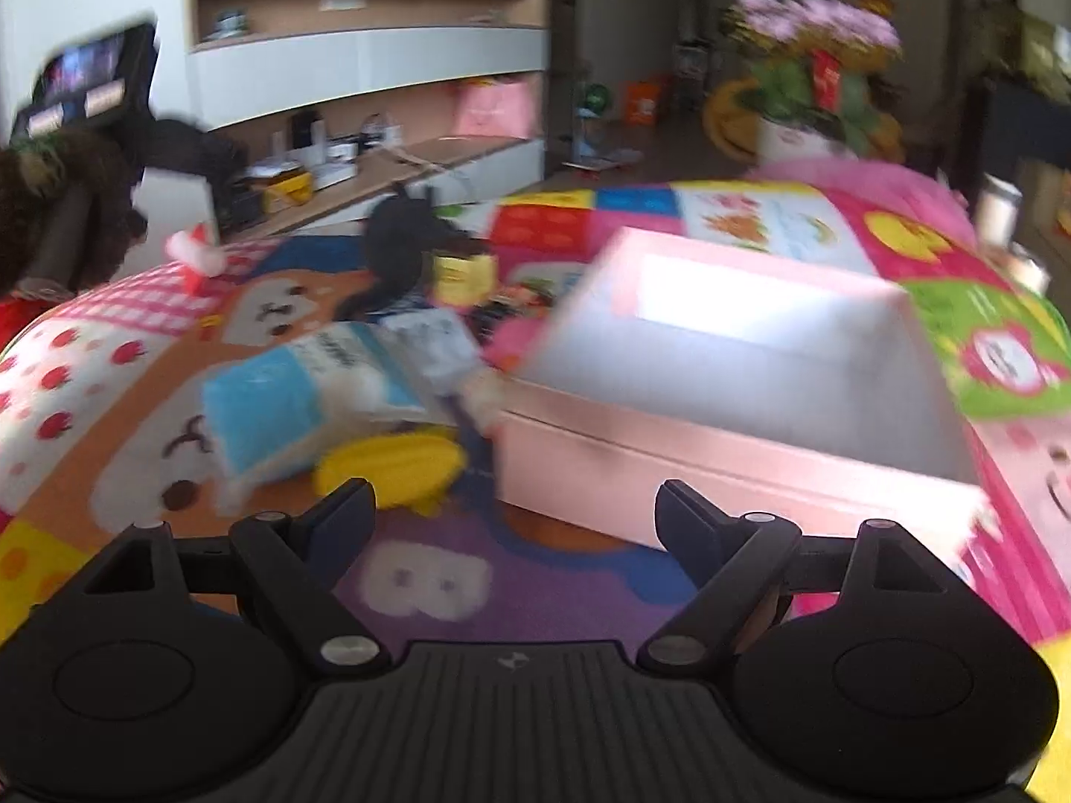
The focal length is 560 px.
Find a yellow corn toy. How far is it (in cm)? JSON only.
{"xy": [394, 461], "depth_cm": 22.6}
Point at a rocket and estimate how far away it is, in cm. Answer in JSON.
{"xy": [197, 253], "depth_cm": 43.2}
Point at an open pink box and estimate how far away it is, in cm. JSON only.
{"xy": [729, 458], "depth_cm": 18.3}
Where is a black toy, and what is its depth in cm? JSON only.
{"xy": [402, 234], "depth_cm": 39.2}
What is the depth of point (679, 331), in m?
0.356
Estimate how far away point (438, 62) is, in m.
1.636
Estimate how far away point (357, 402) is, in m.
0.249
